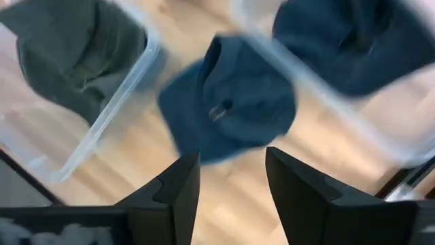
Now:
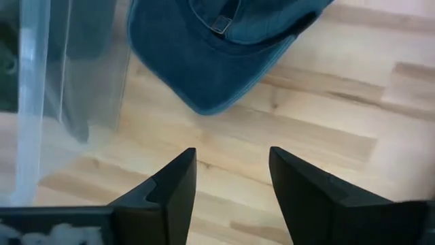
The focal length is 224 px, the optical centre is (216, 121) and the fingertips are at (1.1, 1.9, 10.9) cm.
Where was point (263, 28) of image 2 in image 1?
[236, 130]
